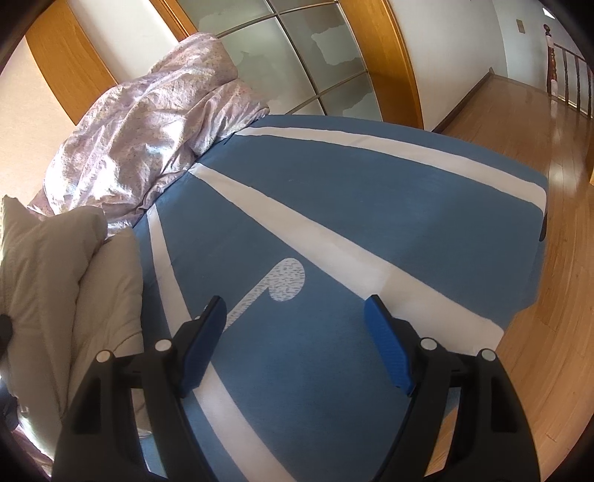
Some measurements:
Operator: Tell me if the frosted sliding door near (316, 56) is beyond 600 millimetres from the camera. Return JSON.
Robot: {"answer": true}
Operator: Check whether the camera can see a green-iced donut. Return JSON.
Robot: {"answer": false}
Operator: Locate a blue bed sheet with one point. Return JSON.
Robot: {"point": [371, 207]}
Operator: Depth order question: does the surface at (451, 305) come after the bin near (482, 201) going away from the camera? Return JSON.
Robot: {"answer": null}
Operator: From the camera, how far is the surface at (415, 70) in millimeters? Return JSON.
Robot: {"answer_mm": 854}
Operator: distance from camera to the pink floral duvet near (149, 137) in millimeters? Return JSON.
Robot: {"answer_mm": 372}
